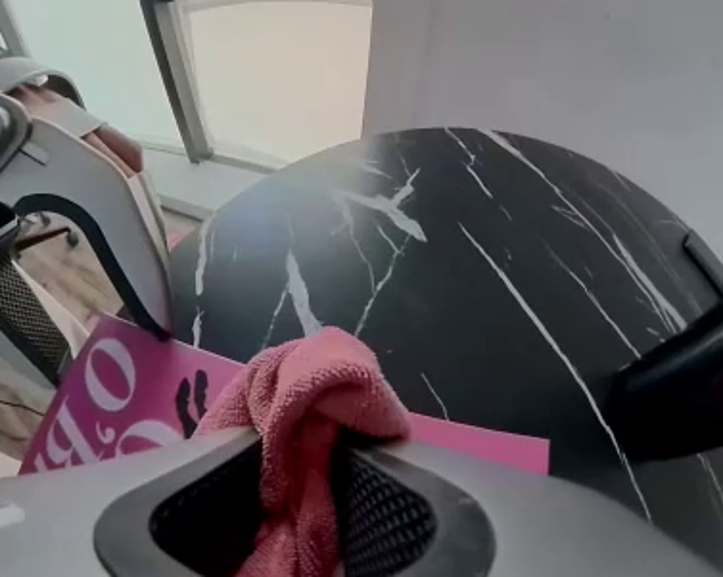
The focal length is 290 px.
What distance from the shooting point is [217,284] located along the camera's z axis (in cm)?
17.6

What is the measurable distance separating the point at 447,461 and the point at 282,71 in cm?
129.4

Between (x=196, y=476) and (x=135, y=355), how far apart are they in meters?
0.093

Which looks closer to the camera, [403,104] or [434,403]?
[434,403]

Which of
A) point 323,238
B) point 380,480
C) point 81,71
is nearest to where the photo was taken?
point 380,480

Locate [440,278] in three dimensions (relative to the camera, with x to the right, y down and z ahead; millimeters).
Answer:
(54, -7, 201)

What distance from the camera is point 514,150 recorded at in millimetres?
327

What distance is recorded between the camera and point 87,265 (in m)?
1.106

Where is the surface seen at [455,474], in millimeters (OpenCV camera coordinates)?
(26, 47, 68)

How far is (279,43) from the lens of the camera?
85.8cm

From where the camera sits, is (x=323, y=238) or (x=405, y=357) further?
(x=323, y=238)

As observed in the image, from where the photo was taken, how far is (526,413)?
0.513 feet

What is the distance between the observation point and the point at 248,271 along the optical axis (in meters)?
0.185

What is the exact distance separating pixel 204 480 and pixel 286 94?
1313 millimetres

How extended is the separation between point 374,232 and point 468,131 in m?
0.230

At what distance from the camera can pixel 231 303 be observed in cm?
17.0

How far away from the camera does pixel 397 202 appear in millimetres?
241
